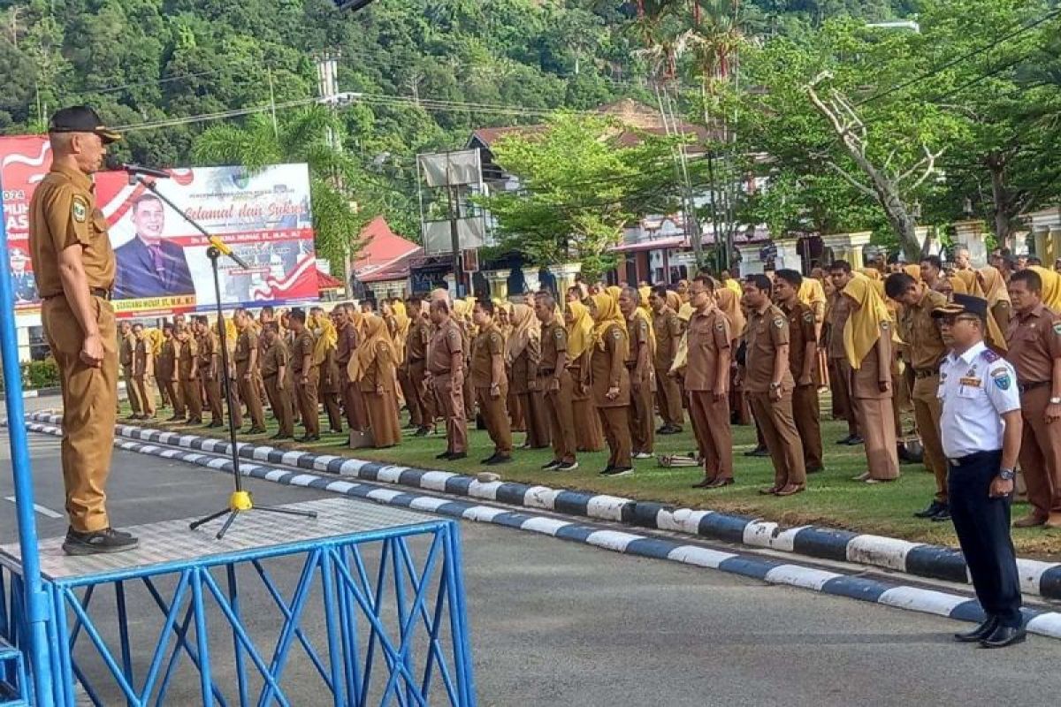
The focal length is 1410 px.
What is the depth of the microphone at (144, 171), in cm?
696.1
